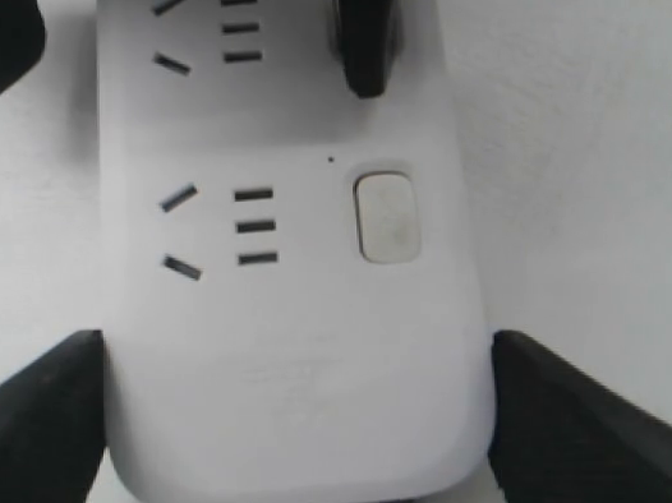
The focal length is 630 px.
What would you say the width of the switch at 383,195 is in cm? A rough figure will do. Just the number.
1
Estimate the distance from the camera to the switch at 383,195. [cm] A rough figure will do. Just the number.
11
